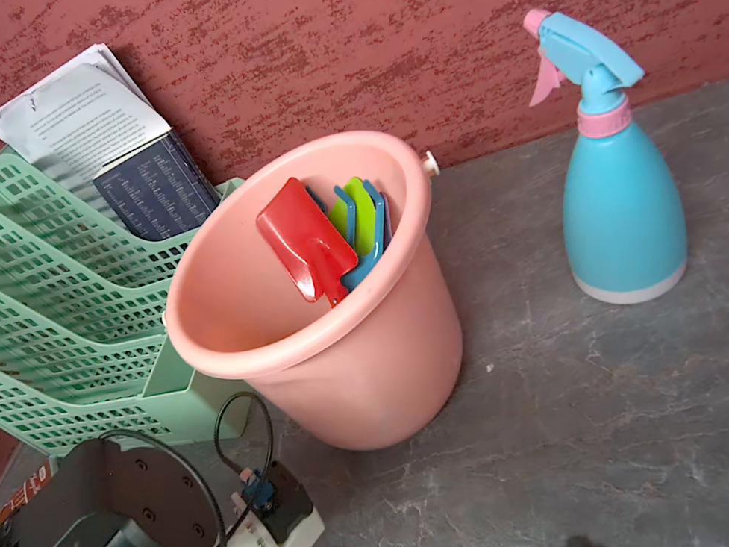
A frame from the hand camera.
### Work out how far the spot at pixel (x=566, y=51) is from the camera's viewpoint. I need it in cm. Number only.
34.0

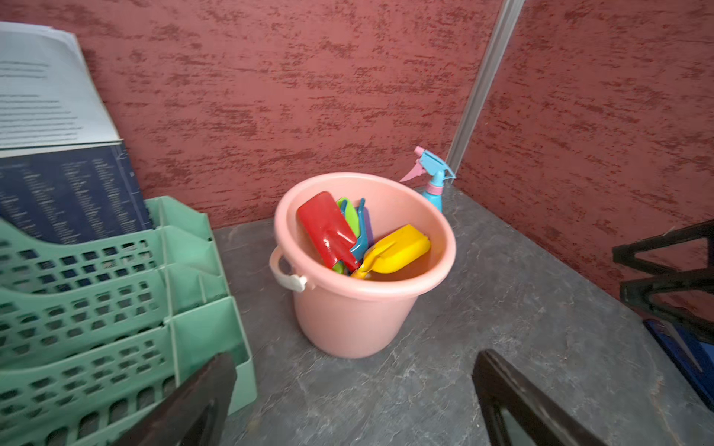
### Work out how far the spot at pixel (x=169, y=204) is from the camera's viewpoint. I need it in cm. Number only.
43.6

